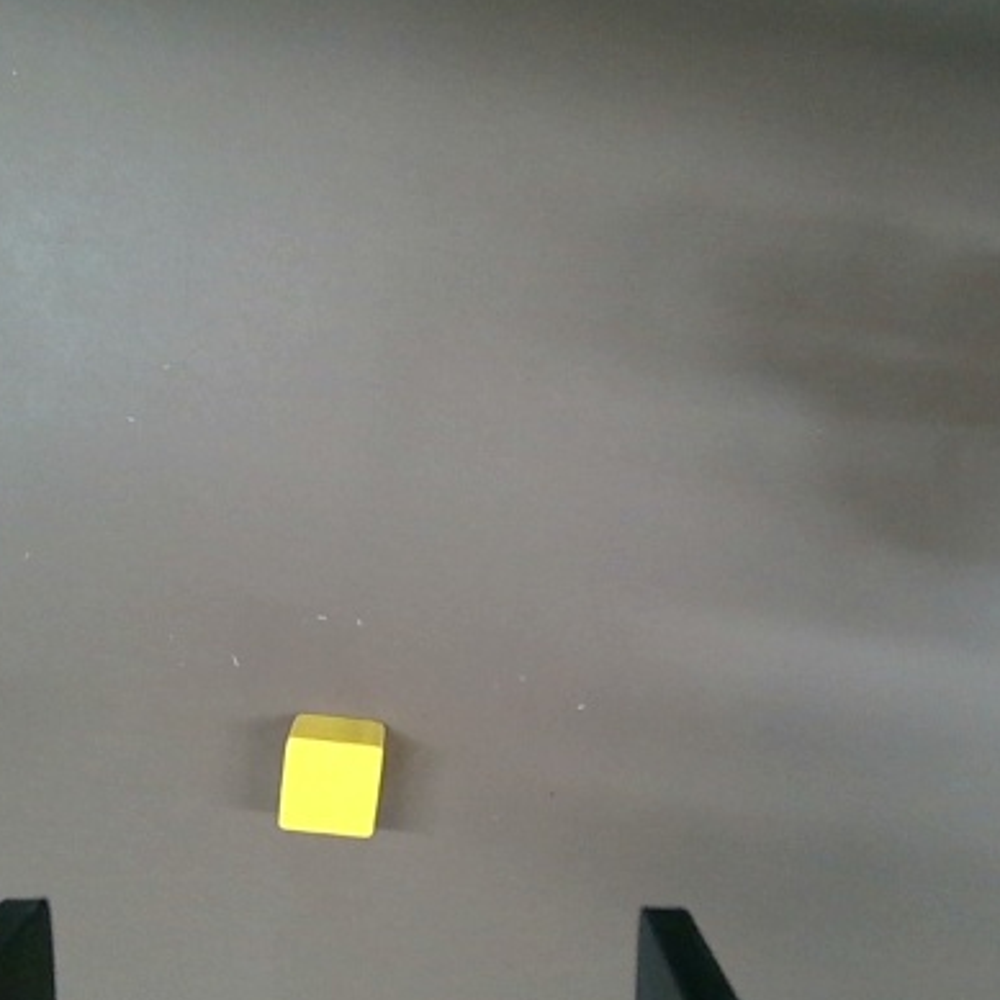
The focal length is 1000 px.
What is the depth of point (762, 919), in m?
0.56
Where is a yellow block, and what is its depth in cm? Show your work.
Pixel: (338, 757)
Edge pixels: (283, 770), (380, 780)
Apparent size = √((380 - 283)² + (780 - 770)²) = 98 px
True size ≈ 4.9 cm
Depth = focal length × true size / apparent size = 1000 × 4.9 / 98 = 50.0 cm
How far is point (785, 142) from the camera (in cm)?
51.3
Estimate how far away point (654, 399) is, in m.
0.53
